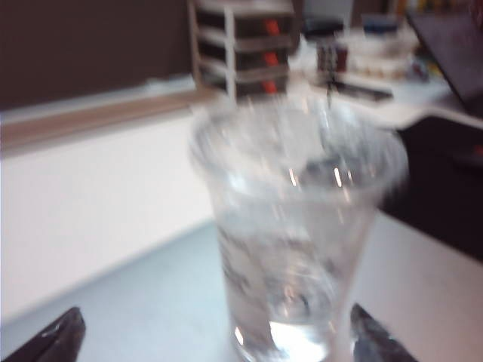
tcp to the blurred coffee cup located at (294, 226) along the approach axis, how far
0.04 m forward.
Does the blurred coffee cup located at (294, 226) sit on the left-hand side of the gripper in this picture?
no
